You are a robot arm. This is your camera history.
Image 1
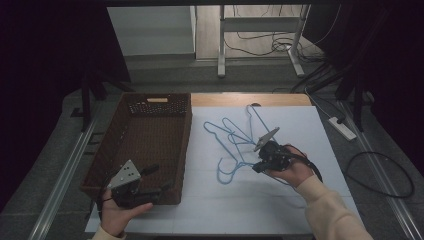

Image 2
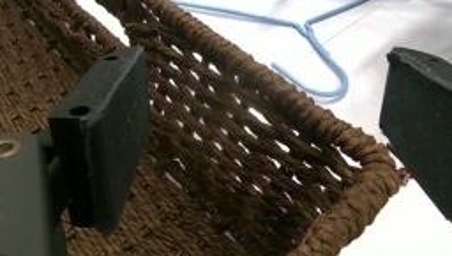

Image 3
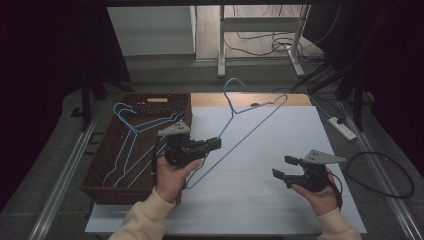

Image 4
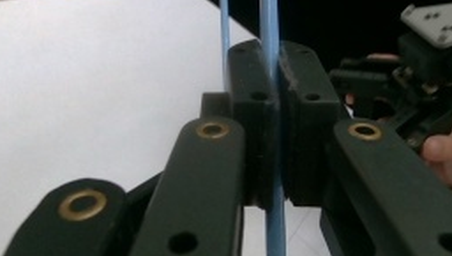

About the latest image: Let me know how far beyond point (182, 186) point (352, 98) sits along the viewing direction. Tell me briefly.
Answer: The depth gap between point (182, 186) and the farther point (352, 98) is 0.285 metres.
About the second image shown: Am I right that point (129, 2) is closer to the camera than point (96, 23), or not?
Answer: yes
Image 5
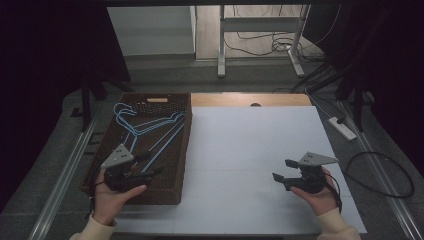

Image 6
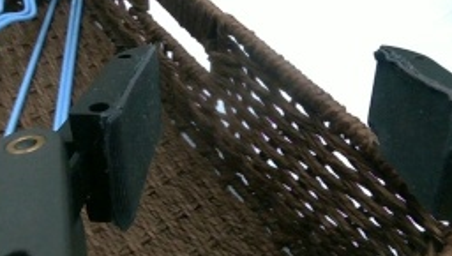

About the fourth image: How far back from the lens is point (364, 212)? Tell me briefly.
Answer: In camera coordinates, point (364, 212) has a depth of 0.066 metres.
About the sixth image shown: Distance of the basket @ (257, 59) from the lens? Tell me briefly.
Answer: Measured from the camera, the basket @ (257, 59) is 0.190 metres away.
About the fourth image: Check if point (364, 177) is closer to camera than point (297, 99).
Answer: yes
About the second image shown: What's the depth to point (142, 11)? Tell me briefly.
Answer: Point (142, 11) is at a depth of 0.189 metres.
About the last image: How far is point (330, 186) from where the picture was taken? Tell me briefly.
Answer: In camera coordinates, point (330, 186) has a depth of 0.181 metres.
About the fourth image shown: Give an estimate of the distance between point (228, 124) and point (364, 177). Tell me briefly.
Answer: Straight-line distance, point (228, 124) to point (364, 177): 0.030 metres.
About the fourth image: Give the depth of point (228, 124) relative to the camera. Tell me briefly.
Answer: Looking through the camera, point (228, 124) is about 0.082 metres away.
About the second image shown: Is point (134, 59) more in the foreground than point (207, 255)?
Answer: yes
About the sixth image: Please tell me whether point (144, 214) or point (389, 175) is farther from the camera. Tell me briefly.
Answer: Between point (144, 214) and point (389, 175), the greater distance from the camera belongs to point (144, 214).
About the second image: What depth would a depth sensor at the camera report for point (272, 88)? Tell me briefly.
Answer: The distance between the lens and point (272, 88) is 0.142 metres.
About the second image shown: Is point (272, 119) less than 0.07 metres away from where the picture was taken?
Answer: no
